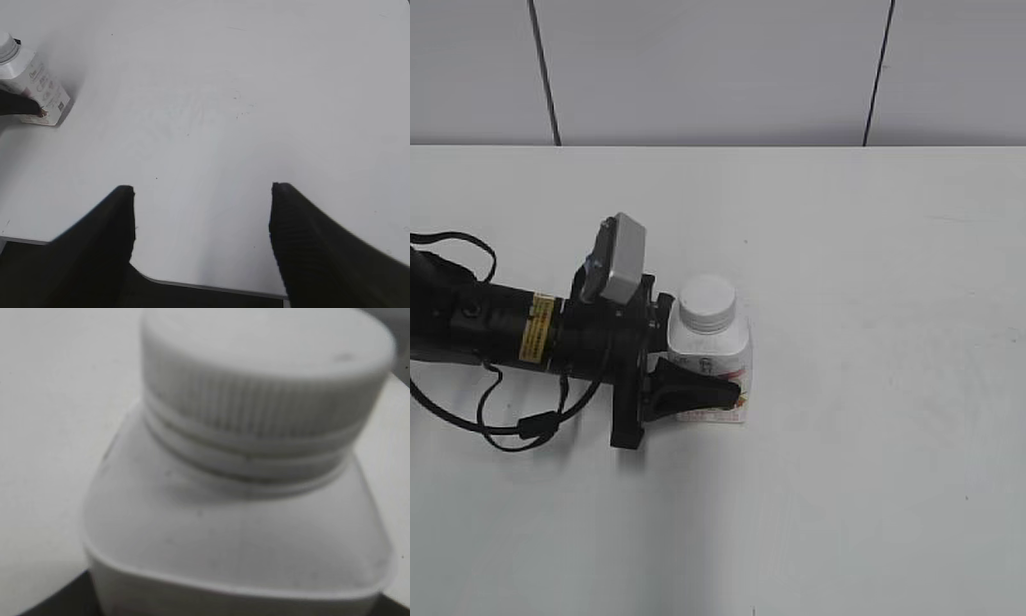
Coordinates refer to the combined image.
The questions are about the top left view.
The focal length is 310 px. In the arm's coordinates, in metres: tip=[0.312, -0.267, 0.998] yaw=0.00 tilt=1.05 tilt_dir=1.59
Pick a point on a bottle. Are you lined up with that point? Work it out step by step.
Bottle: pixel (39, 90)
Going straight down, the gripper lands at: (207, 306)
Gap right in the image ~ -0.210 m
Gap up in the image ~ 0.247 m
Image right, in the arm's axes = (cos(yaw), sin(yaw)) = (cos(0.00), sin(0.00)) = (1.000, 0.000)
Image up, in the arm's axes = (-sin(yaw), cos(yaw)) = (0.000, 1.000)
Move = gap right * image right + gap up * image up = -0.210 * (1.000, 0.000) + 0.247 * (0.000, 1.000) = (-0.210, 0.247) m
Goal = tip + move = (0.312, -0.267) + (-0.210, 0.247) = (0.102, -0.020) m
Length of the move = sqrt((-0.210)**2 + 0.247**2) = 0.324 m
Lined up (within 0.02 m)? 0.324 >= 0.02, so no
